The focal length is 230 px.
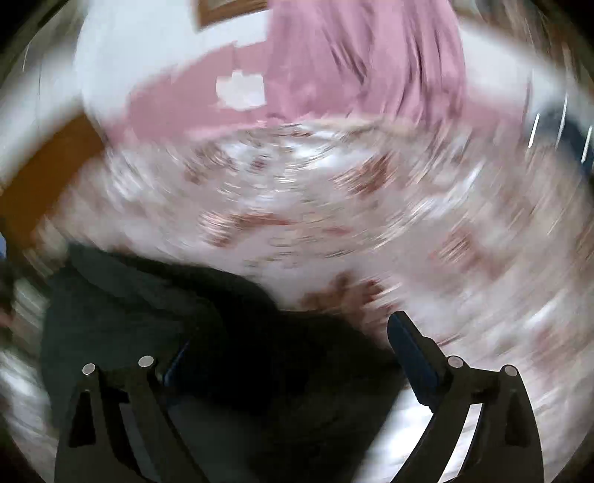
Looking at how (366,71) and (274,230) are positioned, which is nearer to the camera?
(274,230)

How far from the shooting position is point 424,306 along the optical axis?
0.220 metres

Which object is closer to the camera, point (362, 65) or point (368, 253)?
point (368, 253)

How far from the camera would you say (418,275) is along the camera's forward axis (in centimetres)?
25.0

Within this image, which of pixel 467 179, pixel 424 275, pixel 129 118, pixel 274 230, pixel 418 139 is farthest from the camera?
pixel 129 118

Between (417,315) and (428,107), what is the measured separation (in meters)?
0.678

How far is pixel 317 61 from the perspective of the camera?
0.526 meters

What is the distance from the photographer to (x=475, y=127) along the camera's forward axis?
1.794 feet

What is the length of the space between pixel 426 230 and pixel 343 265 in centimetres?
21.9

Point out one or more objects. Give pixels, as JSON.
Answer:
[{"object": "black garment", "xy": [149, 297]}]

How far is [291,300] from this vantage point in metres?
0.245

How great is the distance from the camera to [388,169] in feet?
1.505

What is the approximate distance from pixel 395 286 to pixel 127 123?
4.602ft

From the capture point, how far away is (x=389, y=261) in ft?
0.859

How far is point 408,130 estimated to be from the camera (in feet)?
1.865

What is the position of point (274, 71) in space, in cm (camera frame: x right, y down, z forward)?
(-8.2, -61.3, 60.3)

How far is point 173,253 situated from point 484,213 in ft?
2.146

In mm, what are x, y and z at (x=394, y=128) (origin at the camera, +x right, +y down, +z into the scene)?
(292, -370, 579)
